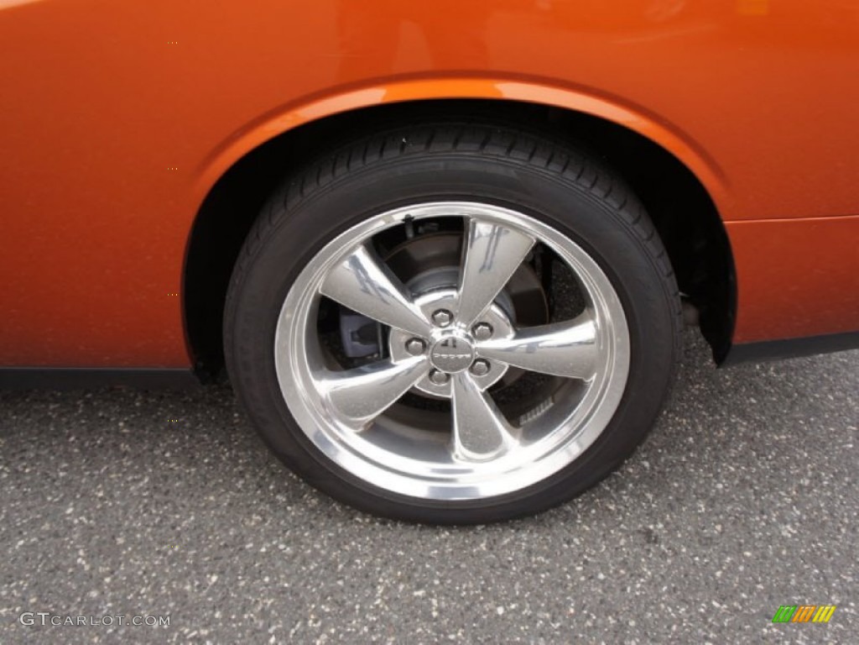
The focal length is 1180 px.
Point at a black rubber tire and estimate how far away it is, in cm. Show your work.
Pixel: (427, 180)
Edge pixels: (231, 291), (674, 280)
Apparent span = sqrt((674 - 231)^2 + (291 - 280)^2) = 443 px
Actual span: about 66.7 cm
Depth = focal length * actual span / apparent span = 1180 * 66.7 / 443 = 177.7 cm
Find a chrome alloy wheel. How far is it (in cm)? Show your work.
Pixel: (452, 359)
Edge pixels: (274, 357), (627, 362)
Apparent span = sqrt((627 - 274)^2 + (362 - 357)^2) = 353 px
Actual span: about 58.2 cm
Depth = focal length * actual span / apparent span = 1180 * 58.2 / 353 = 194.5 cm
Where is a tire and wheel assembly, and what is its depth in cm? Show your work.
Pixel: (452, 322)
Edge pixels: (225, 328), (679, 318)
Apparent span = sqrt((679 - 225)^2 + (328 - 318)^2) = 454 px
Actual span: about 73.6 cm
Depth = focal length * actual span / apparent span = 1180 * 73.6 / 454 = 191.3 cm
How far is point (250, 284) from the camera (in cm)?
181.6
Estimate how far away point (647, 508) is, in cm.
205.9
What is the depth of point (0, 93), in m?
1.656
